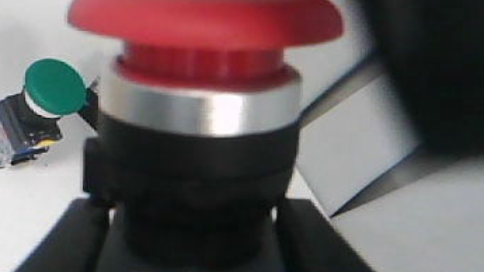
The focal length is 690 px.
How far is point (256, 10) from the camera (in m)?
0.082
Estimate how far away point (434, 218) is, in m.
0.523
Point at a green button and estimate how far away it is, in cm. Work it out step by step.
Pixel: (55, 87)
Edges: (24, 86), (84, 86)
Size in pixels = 84 − 24 = 60 px
Real size ≈ 3.8 cm
Distance = focal length × real size ÷ size in pixels = 690 × 3.8 ÷ 60 = 43.7 cm
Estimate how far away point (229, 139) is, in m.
0.085
